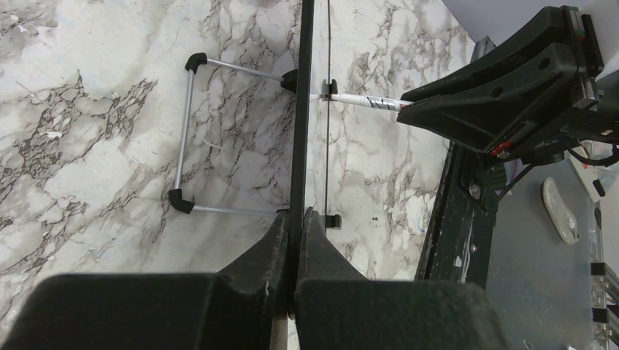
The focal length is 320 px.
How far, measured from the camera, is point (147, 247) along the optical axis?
254mm

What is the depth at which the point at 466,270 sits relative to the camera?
0.474 metres

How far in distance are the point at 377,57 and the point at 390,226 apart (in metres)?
0.255

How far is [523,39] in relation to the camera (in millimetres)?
217

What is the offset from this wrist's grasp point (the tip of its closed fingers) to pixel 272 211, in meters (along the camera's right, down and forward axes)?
(-0.034, 0.015, 0.175)

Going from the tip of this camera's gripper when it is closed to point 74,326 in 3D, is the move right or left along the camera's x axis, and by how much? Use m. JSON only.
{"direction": "left", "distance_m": 0.017}

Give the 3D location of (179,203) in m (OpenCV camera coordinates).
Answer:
(-0.115, 0.022, 0.271)

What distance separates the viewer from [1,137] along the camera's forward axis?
0.722ft

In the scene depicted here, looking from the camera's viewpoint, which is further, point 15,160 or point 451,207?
point 451,207

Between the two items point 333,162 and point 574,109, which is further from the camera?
point 333,162

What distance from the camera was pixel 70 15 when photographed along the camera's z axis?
0.260 m

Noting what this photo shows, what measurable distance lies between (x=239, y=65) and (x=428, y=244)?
0.341 m

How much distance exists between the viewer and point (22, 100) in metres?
0.231

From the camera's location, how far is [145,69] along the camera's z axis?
284mm

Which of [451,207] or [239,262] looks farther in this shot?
[451,207]

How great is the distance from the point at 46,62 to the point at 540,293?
30.88 inches

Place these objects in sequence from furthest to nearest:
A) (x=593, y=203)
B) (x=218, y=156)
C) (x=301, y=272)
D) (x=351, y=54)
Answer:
1. (x=593, y=203)
2. (x=351, y=54)
3. (x=218, y=156)
4. (x=301, y=272)

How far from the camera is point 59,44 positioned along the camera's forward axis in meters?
0.251

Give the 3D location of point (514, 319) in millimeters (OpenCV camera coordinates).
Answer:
(333, 232, 516)

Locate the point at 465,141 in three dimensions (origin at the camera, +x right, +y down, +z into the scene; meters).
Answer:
(0.133, -0.033, 0.273)

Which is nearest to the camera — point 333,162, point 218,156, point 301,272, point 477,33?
point 301,272

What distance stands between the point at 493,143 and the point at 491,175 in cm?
34.0

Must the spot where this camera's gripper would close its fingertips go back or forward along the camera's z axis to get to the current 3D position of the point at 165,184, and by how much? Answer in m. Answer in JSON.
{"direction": "forward", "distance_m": 0.123}

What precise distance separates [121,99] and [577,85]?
336 millimetres

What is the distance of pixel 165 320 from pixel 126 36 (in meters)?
0.325

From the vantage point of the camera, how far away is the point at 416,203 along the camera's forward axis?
17.77 inches

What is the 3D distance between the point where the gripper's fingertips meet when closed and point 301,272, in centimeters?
6.7
